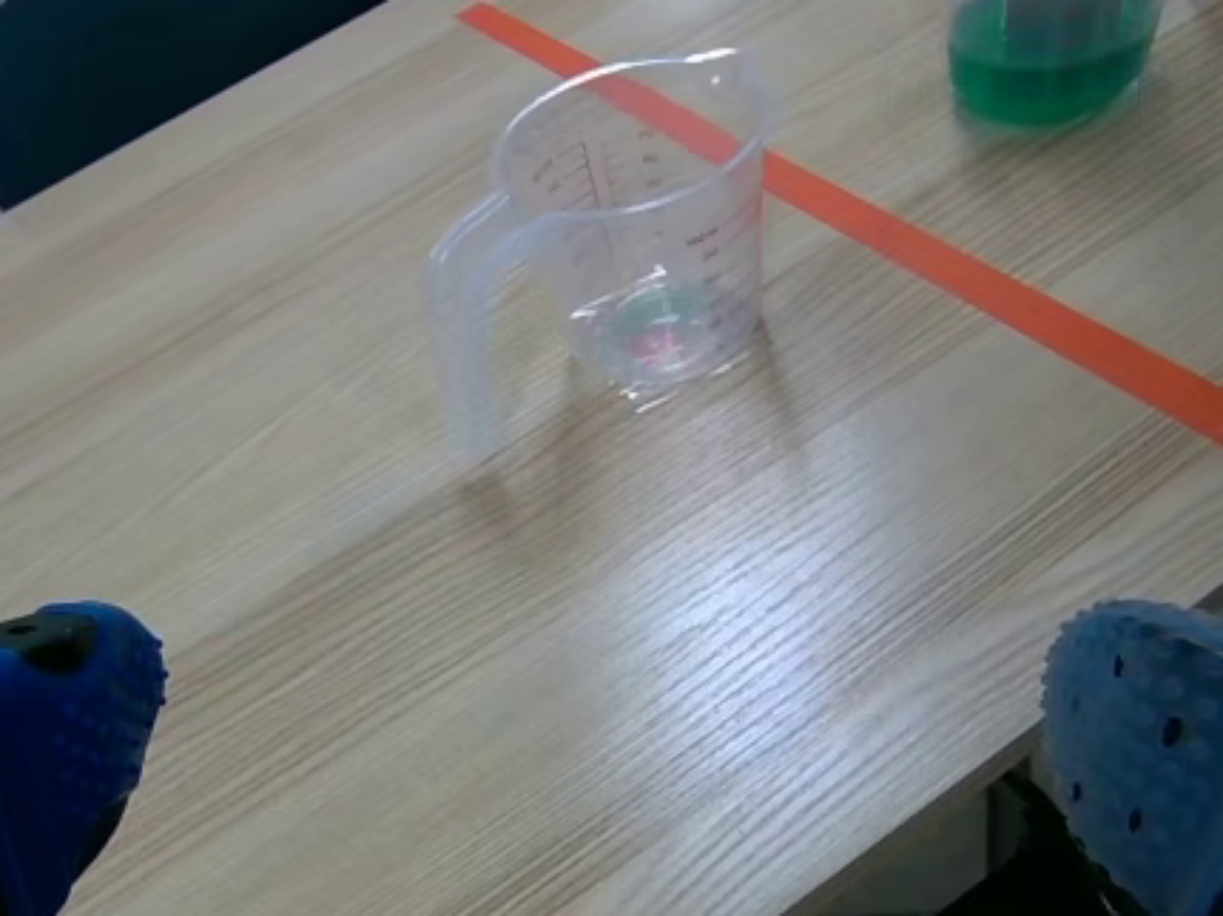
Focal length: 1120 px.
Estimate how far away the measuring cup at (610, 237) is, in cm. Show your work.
True size: about 11.4 cm
Opposite edges: (431, 300), (761, 185)
Size in the image = sqrt((761 - 431)^2 + (300 - 185)^2) = 349 px
Distance from the camera = focal length * true size / size in the image = 1120 * 11.4 / 349 = 36.6 cm
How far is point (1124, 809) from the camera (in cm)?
9.4
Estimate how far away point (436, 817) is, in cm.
33.1
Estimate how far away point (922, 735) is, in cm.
30.7
